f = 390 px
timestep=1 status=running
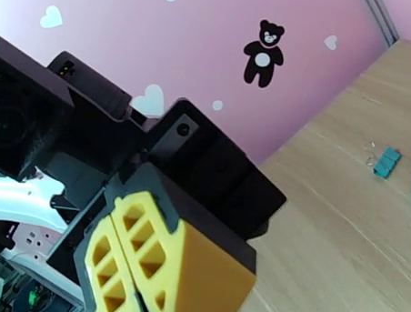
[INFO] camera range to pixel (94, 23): 72 centimetres
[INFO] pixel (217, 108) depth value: 84 centimetres
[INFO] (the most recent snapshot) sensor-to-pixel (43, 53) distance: 71 centimetres
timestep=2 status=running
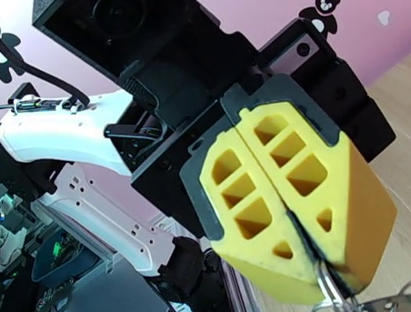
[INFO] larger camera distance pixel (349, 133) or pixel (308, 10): pixel (308, 10)
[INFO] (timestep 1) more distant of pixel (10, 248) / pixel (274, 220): pixel (274, 220)
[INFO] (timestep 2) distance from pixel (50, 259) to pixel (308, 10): 96 centimetres
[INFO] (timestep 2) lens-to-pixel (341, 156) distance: 10 centimetres
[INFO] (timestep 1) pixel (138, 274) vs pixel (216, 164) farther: pixel (216, 164)
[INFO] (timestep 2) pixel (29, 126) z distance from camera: 35 centimetres
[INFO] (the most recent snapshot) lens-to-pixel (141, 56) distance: 13 centimetres
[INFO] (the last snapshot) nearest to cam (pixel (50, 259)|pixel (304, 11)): pixel (304, 11)
